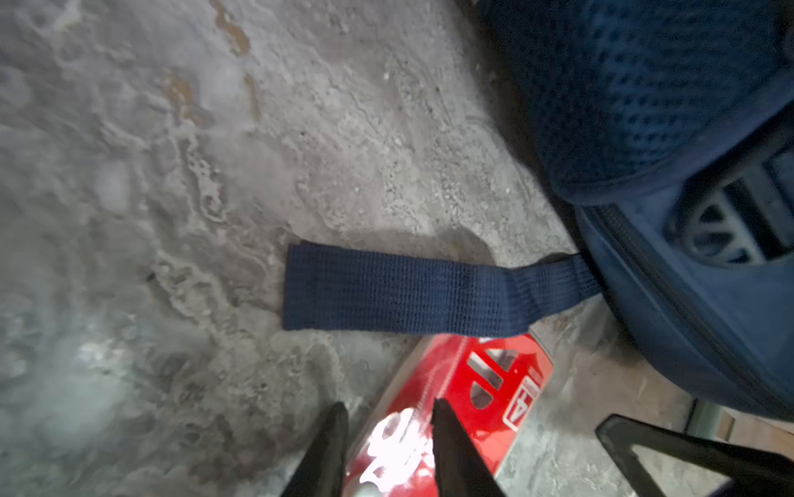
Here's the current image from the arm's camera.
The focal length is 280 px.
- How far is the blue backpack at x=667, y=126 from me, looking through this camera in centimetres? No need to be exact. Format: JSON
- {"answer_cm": 7}
